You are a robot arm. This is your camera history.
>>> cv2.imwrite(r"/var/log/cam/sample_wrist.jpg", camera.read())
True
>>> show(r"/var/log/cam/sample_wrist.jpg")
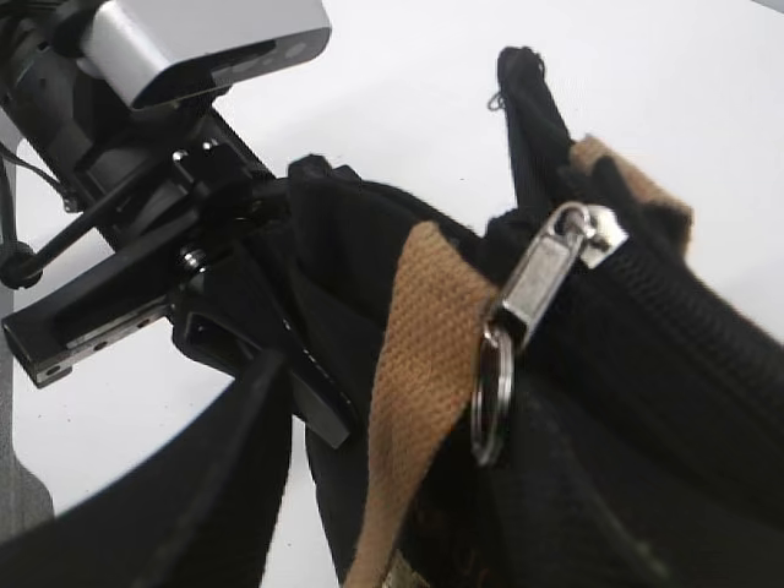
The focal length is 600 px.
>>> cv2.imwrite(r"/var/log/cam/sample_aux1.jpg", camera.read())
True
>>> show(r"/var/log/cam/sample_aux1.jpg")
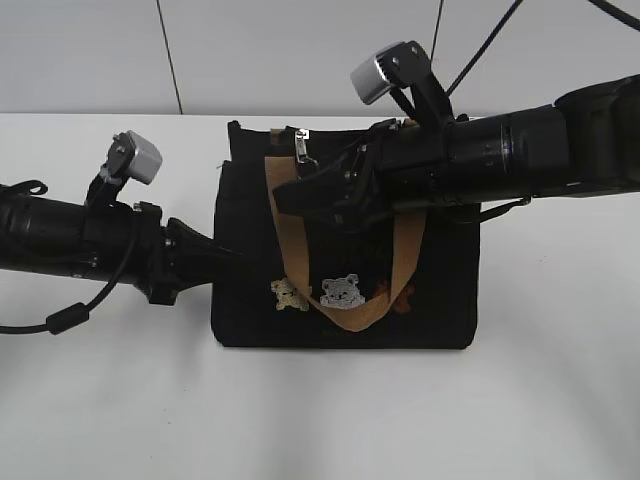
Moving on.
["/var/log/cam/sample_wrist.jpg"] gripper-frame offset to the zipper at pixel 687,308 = 5.4 cm right, 2.2 cm up and 0.4 cm back.
